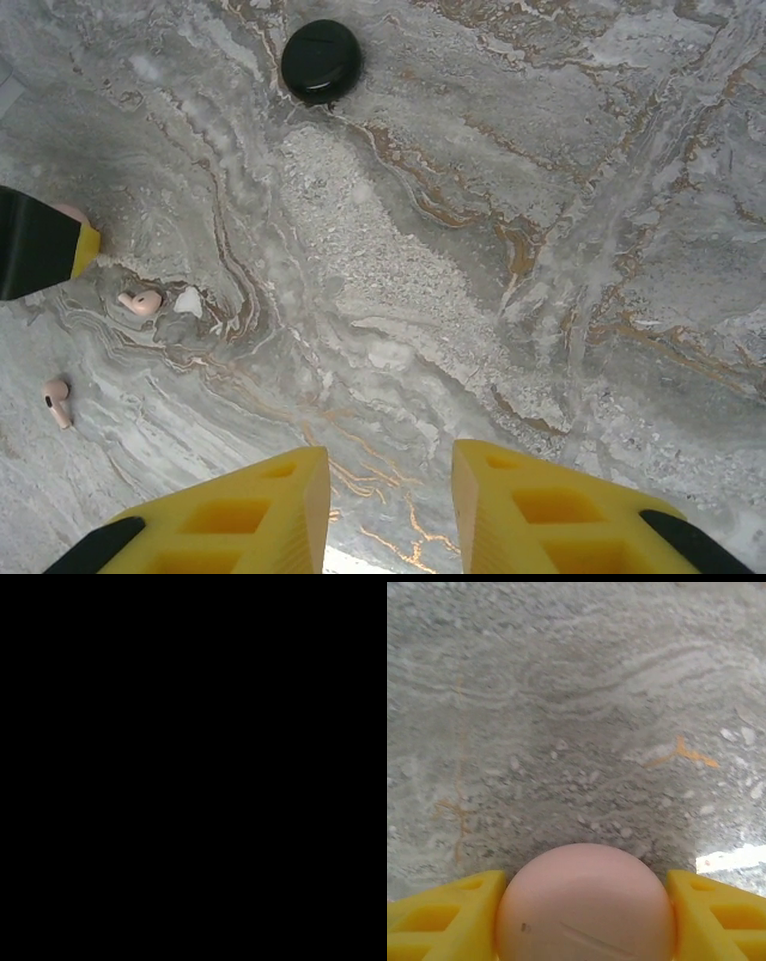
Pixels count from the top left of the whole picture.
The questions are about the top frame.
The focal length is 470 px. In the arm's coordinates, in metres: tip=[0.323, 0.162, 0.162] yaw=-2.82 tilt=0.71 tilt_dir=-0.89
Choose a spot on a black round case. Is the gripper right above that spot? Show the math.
Black round case: at (321, 60)
Where the gripper would land: (475, 417)
Offset right in the image ~ -0.073 m
Offset up in the image ~ 0.199 m
Image right, in the arm's axes = (cos(yaw), sin(yaw)) = (cos(-2.82), sin(-2.82)) = (-0.949, -0.316)
Image up, in the arm's axes = (-sin(yaw), cos(yaw)) = (0.316, -0.949)
Move = offset right * image right + offset up * image up = -0.073 * (-0.949, -0.316) + 0.199 * (0.316, -0.949) = (0.132, -0.166) m
Target = tip + move = (0.323, 0.162) + (0.132, -0.166) = (0.455, -0.004) m
Length of the move = sqrt(0.132**2 + (-0.166)**2) = 0.212 m
Lined up (within 0.02 m)? 0.212 >= 0.02, so no
